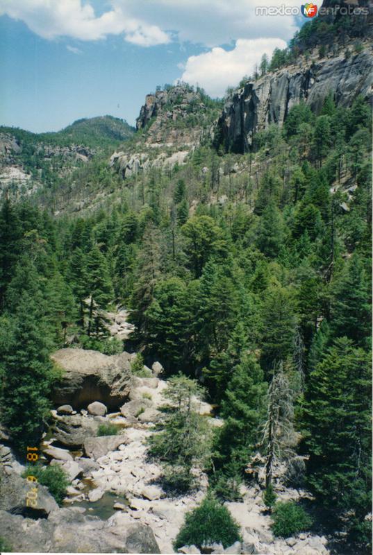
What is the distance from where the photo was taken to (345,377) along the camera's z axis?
855 inches

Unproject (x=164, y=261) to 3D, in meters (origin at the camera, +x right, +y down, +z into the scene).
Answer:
(-2.79, -2.11, 50.75)

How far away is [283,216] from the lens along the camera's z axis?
62844 millimetres

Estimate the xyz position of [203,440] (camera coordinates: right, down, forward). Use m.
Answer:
(1.11, 10.47, 25.09)

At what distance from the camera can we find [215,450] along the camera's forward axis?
24.5 meters

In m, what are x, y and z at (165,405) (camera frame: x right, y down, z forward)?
(-1.35, 8.31, 25.44)

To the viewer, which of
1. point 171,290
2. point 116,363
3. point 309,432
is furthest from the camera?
point 171,290

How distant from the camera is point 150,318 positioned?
41.8m

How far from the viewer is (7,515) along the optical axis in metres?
18.5

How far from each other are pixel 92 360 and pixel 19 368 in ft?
26.1

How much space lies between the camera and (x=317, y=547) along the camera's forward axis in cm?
1916

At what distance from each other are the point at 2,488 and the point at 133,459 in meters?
9.05

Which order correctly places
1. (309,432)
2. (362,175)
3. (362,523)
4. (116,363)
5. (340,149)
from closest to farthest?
(362,523), (309,432), (116,363), (362,175), (340,149)

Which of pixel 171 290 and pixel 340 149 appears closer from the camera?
pixel 171 290

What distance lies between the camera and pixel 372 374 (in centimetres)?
2014

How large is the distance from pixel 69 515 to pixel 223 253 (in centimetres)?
3899

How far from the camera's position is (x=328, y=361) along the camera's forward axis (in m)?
24.5

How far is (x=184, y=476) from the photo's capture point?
23.7m

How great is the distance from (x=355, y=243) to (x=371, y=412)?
2979cm

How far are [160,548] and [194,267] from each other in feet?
125

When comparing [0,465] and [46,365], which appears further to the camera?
[46,365]

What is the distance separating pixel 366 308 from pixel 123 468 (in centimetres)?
1938
